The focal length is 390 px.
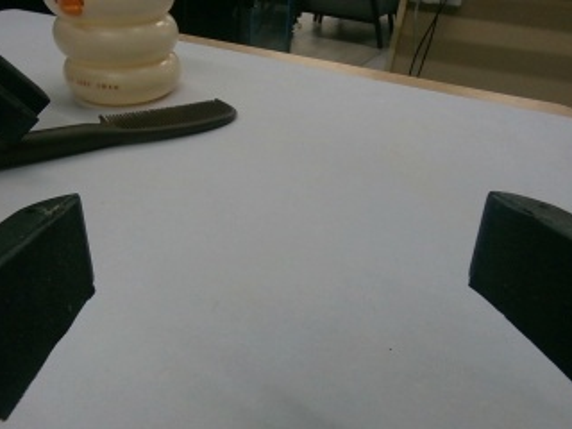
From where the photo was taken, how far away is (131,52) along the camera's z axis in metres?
0.298

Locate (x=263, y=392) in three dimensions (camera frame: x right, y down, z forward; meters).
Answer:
(-0.008, 0.064, 0.140)

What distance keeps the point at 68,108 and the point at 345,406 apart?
1.036 feet

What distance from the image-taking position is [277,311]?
168mm

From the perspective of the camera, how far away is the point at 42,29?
1.657 feet

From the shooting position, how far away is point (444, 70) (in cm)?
141.5

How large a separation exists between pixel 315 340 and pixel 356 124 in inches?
8.52

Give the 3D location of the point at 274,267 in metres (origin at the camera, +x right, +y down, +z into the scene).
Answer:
(-0.006, 0.026, 0.189)

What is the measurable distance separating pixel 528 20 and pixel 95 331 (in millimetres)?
1494

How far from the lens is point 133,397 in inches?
5.24

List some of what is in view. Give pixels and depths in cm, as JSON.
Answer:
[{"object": "comb", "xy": [90, 134], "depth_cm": 25.7}]

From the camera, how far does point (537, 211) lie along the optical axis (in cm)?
8.3

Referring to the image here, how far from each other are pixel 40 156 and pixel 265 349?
20.0cm

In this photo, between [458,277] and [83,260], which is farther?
[458,277]

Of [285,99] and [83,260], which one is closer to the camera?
[83,260]

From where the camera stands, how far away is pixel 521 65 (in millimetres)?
1289

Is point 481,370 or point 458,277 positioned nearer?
point 481,370

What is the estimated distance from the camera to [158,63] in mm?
321
